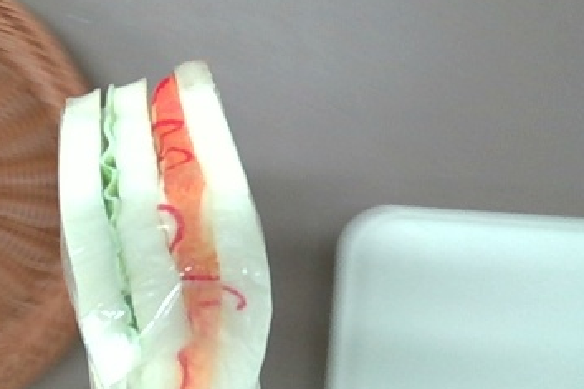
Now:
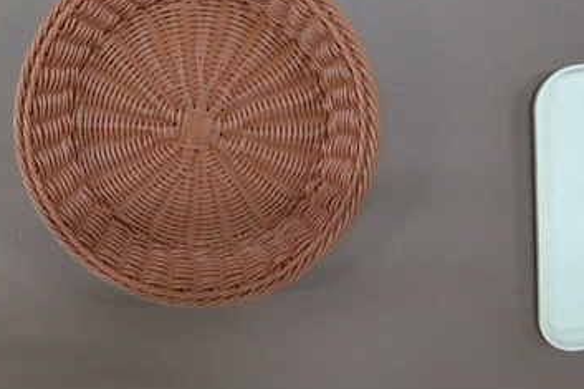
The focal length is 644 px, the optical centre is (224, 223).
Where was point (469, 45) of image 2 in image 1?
[267, 156]
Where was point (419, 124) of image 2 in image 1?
hidden
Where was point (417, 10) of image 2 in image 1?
hidden
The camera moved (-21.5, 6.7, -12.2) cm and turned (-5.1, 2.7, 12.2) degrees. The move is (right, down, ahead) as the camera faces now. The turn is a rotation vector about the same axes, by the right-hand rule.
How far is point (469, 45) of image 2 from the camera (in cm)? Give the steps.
Same point in image 1: (267, 156)
Lens distortion: small
Corrected for the turn = (267, 156) rotated by (5.1, -2.7, -12.2) degrees = (216, 93)
Disparity in x = 216 - 469 = -253 px
Pixels from centre = 216 - 224 = -8 px
Depth = (focal length * move right - pixels from centre * move ahead) / disparity = (644 * (-21.5) - (-8) * (-12.2)) / (-253) = (-13846 - 97.6) / (-253) = -13943.6 / (-253) = 55.1 cm
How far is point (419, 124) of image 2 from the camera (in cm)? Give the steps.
Same point in image 1: hidden, so can't triangulate
Depth ~ 56.5 cm
